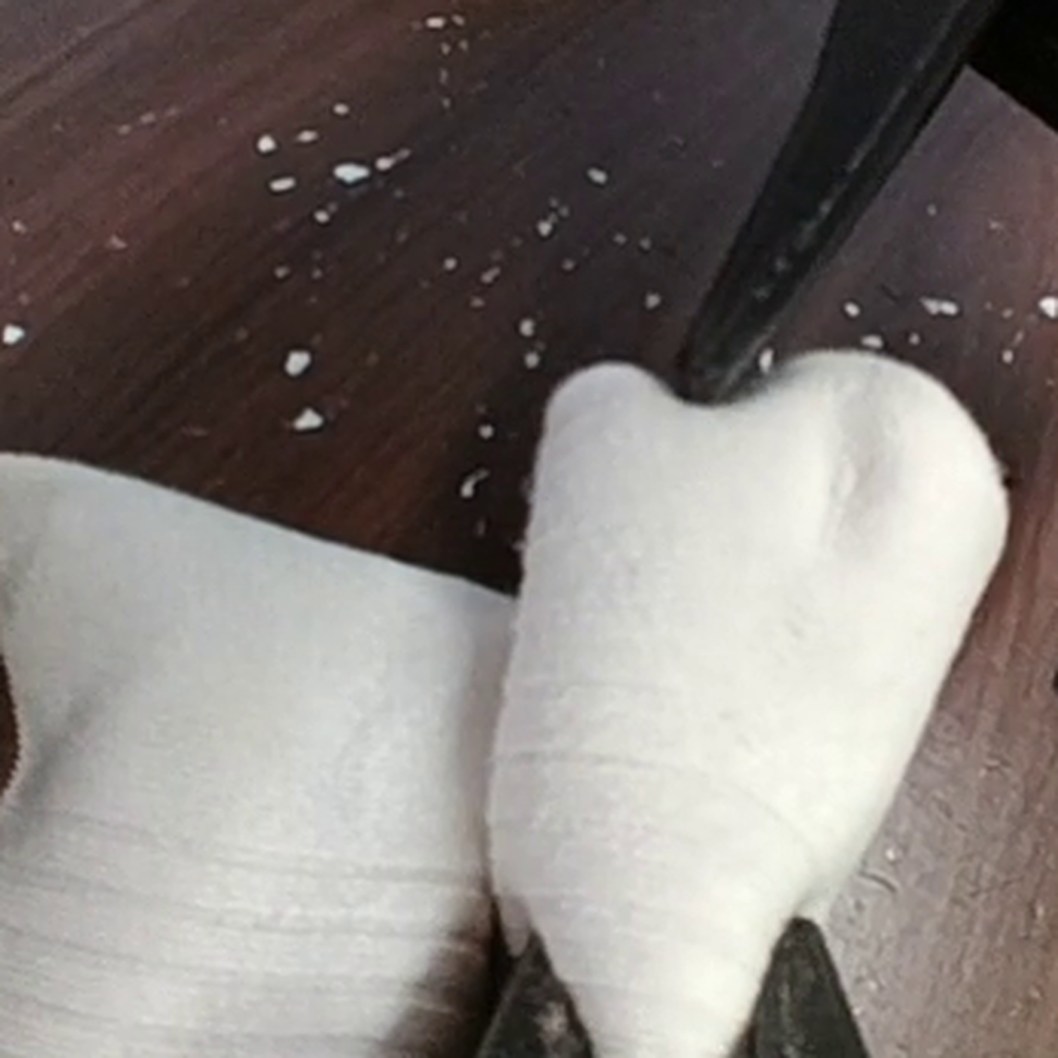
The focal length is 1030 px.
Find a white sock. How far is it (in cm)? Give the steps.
Location: (760, 571)
Opposite edges: (500, 711), (901, 771)
Size in the image = sqrt((901 - 500)^2 + (771 - 711)^2) = 405 px
True size: about 3.8 cm
Distance from the camera = focal length * true size / size in the image = 1030 * 3.8 / 405 = 9.7 cm
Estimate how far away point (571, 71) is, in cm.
19.4
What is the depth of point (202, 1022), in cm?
7.8
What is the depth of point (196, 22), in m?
0.167
